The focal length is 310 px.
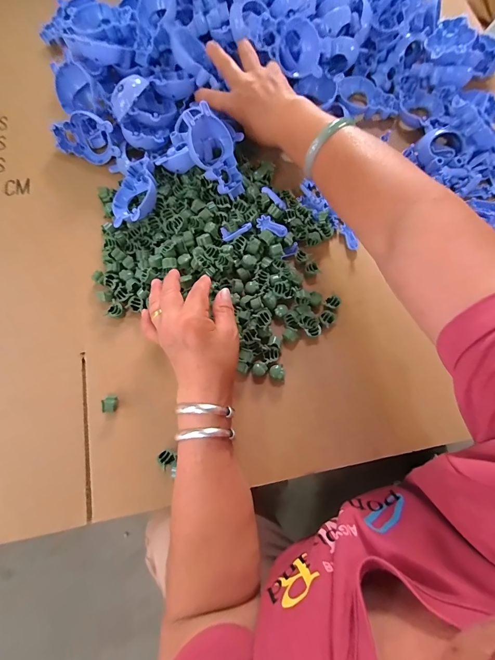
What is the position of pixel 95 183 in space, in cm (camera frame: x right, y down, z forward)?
(-21.2, -20.5, 43.5)

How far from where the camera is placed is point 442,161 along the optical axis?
419mm

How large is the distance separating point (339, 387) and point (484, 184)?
0.36 metres

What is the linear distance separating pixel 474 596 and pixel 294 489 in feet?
1.93

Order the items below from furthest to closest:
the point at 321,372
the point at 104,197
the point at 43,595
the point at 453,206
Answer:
1. the point at 43,595
2. the point at 104,197
3. the point at 321,372
4. the point at 453,206

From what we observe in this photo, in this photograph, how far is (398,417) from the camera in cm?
34.9

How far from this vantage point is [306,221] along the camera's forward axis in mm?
406

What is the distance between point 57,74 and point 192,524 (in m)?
0.56

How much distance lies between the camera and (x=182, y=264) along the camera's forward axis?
1.219ft

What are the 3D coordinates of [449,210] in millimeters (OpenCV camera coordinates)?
(160, -95, 247)

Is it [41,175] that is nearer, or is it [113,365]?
[113,365]

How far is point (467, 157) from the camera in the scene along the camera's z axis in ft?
1.38

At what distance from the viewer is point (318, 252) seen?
1.332 feet

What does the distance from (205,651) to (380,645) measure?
12.4cm

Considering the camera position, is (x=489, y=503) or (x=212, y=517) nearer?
(x=489, y=503)

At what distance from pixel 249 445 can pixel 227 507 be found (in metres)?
0.07

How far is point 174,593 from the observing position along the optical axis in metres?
0.26

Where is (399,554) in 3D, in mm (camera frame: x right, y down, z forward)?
(106, 157, 217)

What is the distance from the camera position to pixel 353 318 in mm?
381

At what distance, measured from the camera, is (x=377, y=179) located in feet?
0.92

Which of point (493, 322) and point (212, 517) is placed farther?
point (212, 517)

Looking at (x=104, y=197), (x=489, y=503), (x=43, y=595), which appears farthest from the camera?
(x=43, y=595)

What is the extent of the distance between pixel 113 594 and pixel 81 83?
961mm
